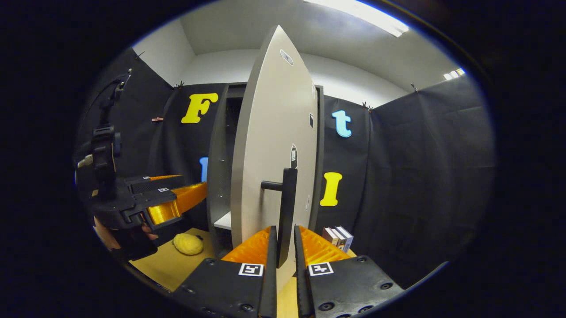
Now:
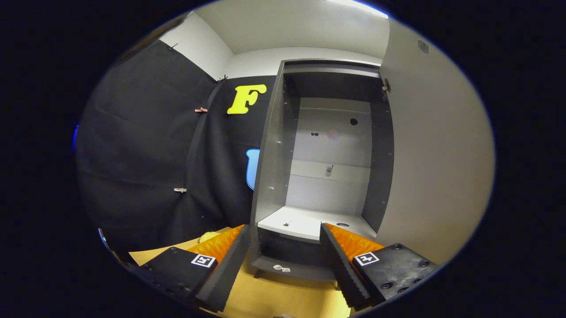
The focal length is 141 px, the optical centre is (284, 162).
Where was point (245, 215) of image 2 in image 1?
[203, 217]
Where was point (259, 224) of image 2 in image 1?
[215, 224]
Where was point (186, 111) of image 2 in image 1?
[145, 123]
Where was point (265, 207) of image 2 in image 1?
[217, 211]
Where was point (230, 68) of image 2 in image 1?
[188, 72]
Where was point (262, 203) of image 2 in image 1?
[214, 208]
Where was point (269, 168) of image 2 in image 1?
[216, 182]
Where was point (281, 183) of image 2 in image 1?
[228, 190]
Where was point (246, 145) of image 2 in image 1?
[199, 154]
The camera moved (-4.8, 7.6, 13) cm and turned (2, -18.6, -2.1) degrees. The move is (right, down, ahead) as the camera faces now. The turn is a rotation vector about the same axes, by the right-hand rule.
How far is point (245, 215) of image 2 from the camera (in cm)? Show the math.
In image 1: (203, 217)
Lens distortion: too large to triangulate
Depth ≈ 83.3 cm
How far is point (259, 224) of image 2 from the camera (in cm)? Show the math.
In image 1: (215, 224)
Lens distortion: too large to triangulate
Depth ≈ 37.6 cm
